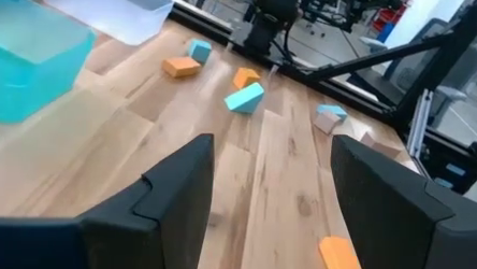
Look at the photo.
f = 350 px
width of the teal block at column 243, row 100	0.040 m.
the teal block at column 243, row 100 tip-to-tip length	0.057 m.
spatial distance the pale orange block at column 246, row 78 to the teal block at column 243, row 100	0.072 m.
